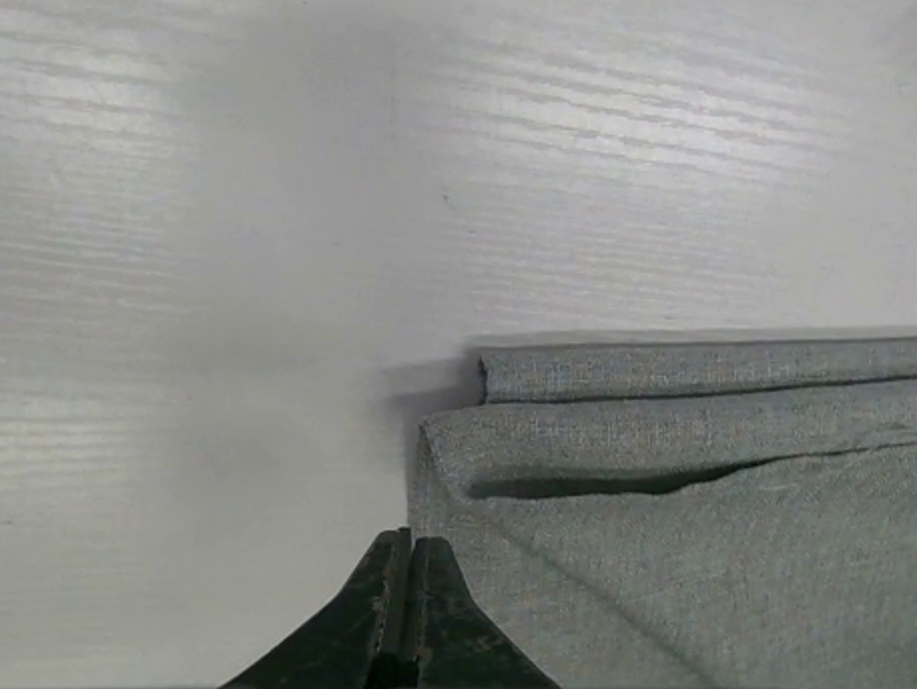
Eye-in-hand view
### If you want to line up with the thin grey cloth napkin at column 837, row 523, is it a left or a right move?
right

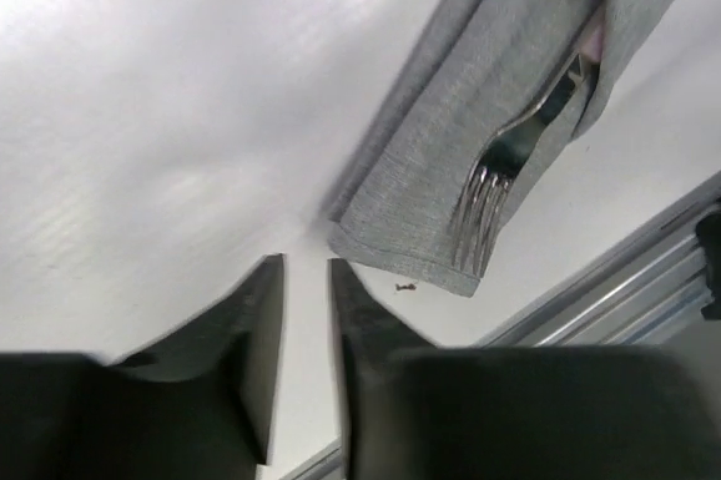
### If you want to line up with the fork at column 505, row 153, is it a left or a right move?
right

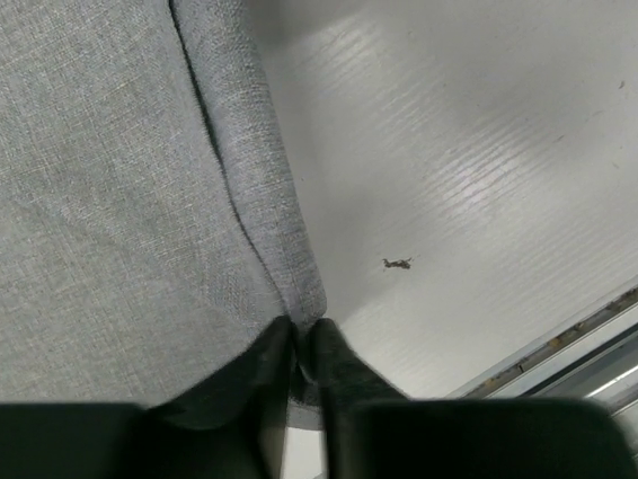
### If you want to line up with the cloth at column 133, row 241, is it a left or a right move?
left

